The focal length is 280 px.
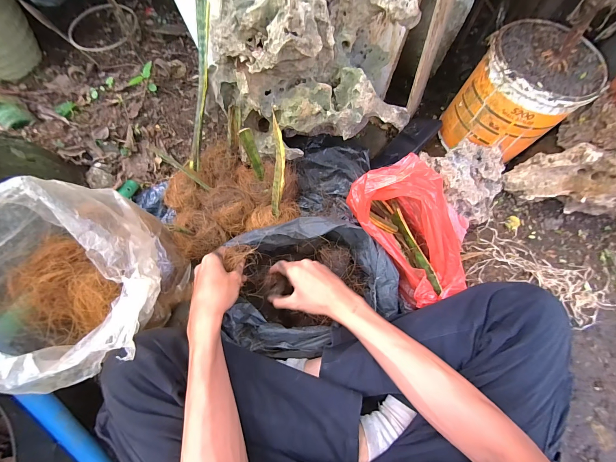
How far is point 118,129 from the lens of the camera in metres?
0.655

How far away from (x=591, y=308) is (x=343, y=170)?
551mm

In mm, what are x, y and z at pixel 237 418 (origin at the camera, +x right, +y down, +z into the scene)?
(-89, 235, 346)

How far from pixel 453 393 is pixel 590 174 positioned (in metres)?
0.476

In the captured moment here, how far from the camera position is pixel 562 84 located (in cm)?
42.5

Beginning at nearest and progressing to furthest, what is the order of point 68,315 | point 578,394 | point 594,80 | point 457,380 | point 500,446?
point 500,446 → point 457,380 → point 68,315 → point 594,80 → point 578,394

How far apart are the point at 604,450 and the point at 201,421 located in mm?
699

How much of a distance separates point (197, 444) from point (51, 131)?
70.3cm

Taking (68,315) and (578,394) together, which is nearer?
(68,315)

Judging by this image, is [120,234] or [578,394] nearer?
[120,234]

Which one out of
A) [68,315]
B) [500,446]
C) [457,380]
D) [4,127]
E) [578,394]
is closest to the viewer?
[500,446]

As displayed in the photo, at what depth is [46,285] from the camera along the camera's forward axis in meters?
0.378

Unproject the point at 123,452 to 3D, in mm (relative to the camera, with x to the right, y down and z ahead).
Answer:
(-227, 272, 340)

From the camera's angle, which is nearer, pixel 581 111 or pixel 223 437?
pixel 223 437

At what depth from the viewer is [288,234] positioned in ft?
1.610

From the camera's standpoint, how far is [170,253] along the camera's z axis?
47.7 cm

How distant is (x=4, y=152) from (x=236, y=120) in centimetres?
40.4

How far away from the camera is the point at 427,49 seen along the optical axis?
0.471 meters

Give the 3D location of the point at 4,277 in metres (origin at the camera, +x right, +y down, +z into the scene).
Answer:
(-0.402, 0.062, 0.365)

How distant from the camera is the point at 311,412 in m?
0.402

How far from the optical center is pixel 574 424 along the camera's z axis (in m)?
0.502

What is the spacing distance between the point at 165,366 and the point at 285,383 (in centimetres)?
16.6

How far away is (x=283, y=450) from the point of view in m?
0.377
